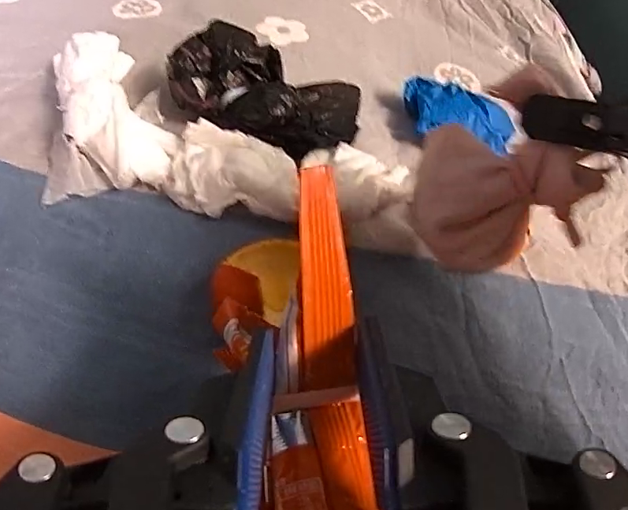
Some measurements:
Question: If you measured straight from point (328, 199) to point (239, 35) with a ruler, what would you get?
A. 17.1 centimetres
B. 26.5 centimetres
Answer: A

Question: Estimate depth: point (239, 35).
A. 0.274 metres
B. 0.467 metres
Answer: A

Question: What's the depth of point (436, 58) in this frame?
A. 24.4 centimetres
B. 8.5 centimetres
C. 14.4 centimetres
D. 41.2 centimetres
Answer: D

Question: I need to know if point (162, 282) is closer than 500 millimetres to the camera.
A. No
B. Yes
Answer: B

